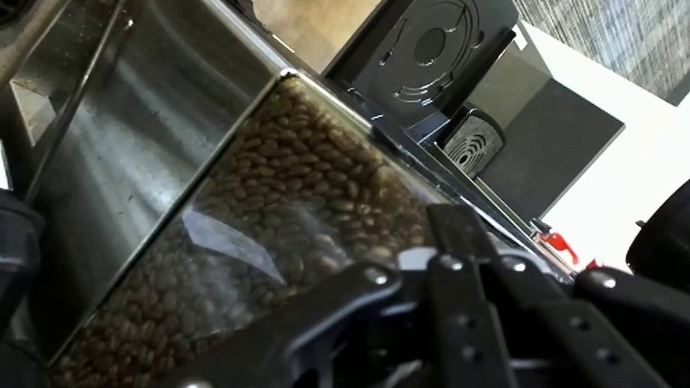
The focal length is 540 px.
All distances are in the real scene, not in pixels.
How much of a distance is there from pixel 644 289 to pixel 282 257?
0.141 metres

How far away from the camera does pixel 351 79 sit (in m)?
0.634

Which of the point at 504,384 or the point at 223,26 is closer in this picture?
the point at 504,384

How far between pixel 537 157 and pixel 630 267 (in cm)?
45.2

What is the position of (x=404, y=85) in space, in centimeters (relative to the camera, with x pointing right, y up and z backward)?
(7.9, 14.3, -70.7)

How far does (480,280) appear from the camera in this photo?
12.1cm

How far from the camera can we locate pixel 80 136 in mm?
338

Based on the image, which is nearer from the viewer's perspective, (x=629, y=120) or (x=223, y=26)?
(x=223, y=26)

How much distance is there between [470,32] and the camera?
715 millimetres

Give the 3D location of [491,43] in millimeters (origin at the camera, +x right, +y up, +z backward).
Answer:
(206, 212, -755)

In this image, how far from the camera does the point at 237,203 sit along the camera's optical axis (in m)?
0.246

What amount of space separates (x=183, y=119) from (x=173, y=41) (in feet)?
0.196

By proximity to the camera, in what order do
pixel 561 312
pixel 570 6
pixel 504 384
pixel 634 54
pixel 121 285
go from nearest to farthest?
1. pixel 504 384
2. pixel 561 312
3. pixel 121 285
4. pixel 570 6
5. pixel 634 54

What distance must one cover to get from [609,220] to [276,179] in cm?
74.3

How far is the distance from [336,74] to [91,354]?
1.441ft

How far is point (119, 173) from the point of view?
304mm

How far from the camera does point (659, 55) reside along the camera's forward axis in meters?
3.079

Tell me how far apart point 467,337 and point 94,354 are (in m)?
0.235

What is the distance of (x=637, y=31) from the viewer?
9.055ft

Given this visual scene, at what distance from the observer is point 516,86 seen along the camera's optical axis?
0.869 m

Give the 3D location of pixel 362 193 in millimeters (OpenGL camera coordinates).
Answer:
(7, 0, -211)

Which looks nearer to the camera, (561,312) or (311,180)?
(561,312)

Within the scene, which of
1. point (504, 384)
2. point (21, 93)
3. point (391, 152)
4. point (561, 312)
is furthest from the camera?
point (21, 93)
